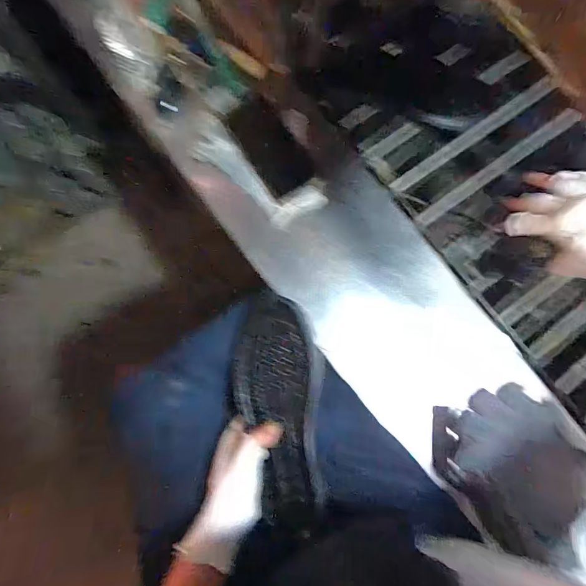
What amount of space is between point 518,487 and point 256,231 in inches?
19.30

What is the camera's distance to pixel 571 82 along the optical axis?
22.0cm

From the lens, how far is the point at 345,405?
47.3 cm

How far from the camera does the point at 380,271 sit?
559 mm

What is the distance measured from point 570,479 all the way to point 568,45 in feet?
1.650

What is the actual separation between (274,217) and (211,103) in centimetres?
19.6

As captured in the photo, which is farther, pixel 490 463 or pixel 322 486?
pixel 490 463

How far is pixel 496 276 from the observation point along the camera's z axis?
55.3 centimetres

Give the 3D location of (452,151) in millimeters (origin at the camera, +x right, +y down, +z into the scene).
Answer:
(252, -223, 596)

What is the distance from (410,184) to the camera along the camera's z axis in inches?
23.17

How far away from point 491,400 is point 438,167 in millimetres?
361

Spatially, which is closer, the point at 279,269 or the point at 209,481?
the point at 209,481

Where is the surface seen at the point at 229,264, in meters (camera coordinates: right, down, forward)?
(-0.089, -0.039, 0.527)

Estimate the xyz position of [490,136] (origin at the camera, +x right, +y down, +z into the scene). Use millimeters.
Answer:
(309, -243, 589)

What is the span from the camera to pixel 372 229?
551 mm

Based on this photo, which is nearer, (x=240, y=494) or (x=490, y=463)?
(x=240, y=494)

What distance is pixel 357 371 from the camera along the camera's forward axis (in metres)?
0.548

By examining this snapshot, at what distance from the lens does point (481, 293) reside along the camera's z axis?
0.556m

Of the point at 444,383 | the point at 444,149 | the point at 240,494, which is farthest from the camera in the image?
the point at 444,149

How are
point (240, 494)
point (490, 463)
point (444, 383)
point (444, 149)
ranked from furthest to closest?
point (444, 149) > point (444, 383) > point (490, 463) > point (240, 494)

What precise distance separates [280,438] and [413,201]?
402 mm

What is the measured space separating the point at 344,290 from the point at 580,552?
450mm

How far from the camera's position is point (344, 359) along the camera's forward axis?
548 millimetres
